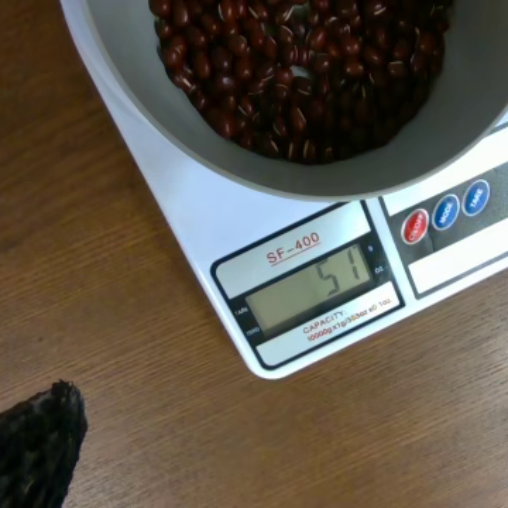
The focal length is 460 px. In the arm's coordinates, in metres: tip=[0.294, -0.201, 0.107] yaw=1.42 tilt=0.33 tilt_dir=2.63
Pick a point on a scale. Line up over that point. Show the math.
Scale: at (316, 270)
Going straight down, the gripper lands at: (276, 301)
Offset right in the picture ≈ 0.016 m
Offset up in the picture ≈ 0.013 m
Picture right, in the arm's axes = (cos(yaw), sin(yaw)) = (cos(1.42), sin(1.42)) = (0.150, 0.989)
Picture up, in the arm's axes = (-sin(yaw), cos(yaw)) = (-0.989, 0.150)
Move = offset right × picture right + offset up × picture up = 0.016 × (0.150, 0.989) + 0.013 × (-0.989, 0.150) = (-0.010, 0.018) m
New position = tip + move = (0.294, -0.201) + (-0.010, 0.018) = (0.284, -0.183) m
Length of the move = √((-0.010)² + 0.018²) = 0.021 m
Lined up to begin with (within 0.02 m)? 0.021 ≥ 0.02, so no
